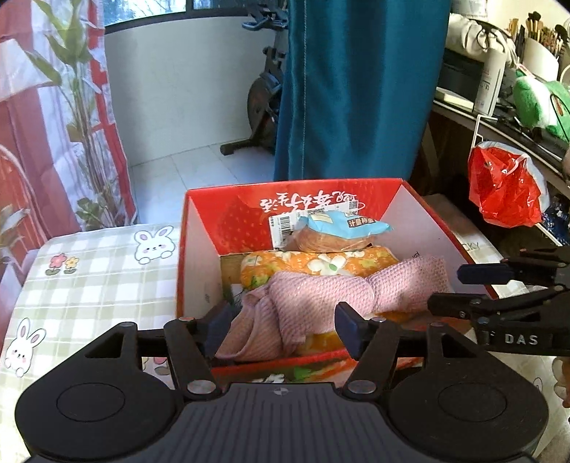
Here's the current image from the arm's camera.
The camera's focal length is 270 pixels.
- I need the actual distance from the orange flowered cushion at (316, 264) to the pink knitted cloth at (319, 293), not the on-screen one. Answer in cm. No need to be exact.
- 9 cm
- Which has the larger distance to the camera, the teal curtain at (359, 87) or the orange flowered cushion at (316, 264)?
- the teal curtain
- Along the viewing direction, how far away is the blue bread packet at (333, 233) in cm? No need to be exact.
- 31 cm
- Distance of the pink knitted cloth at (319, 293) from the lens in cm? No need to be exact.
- 22 cm
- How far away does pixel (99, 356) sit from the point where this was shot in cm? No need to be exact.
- 6 cm
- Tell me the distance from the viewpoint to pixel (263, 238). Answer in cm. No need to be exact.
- 38 cm
